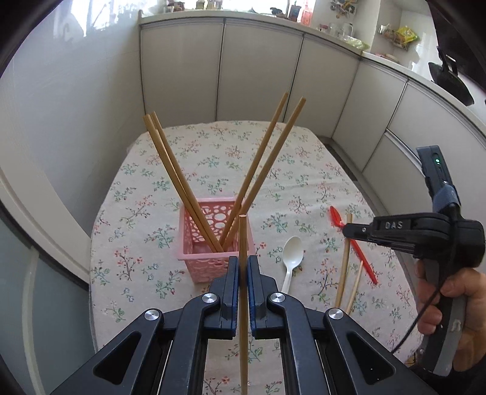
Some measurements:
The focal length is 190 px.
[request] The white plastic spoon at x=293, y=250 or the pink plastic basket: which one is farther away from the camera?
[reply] The white plastic spoon is more distant.
